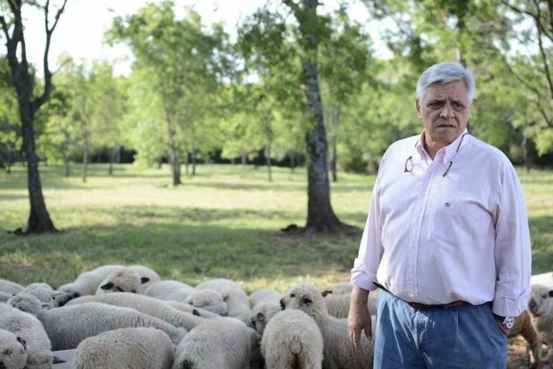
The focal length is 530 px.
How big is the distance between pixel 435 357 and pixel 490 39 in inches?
734

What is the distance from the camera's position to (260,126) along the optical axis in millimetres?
15602

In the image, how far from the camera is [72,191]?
108ft

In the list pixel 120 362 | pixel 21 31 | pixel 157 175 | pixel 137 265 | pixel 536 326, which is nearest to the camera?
pixel 120 362

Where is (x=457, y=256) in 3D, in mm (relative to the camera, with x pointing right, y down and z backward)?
(839, 334, -2477)

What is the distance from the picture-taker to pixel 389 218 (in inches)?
108

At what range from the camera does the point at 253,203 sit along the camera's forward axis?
85.1ft

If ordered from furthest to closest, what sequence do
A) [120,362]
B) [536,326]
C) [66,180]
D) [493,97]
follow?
1. [66,180]
2. [493,97]
3. [536,326]
4. [120,362]

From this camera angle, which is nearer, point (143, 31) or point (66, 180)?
point (143, 31)

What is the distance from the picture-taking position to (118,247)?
41.8 feet

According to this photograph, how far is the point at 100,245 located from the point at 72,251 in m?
0.95

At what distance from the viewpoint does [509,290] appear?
2447 mm

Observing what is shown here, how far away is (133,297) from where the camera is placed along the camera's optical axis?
19.0 feet

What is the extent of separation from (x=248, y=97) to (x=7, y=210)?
12.0m

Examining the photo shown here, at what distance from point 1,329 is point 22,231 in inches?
467

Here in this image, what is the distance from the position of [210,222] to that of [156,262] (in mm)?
7237

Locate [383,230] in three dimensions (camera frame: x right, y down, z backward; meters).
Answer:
(0.57, 0.24, -2.85)

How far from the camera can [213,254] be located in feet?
39.5

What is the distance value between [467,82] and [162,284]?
5.61 m

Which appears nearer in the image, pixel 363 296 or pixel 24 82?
pixel 363 296

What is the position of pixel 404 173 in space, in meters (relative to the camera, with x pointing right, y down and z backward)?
(0.66, -0.06, -2.74)

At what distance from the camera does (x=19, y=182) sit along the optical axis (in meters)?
41.0

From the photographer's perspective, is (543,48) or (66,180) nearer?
(543,48)
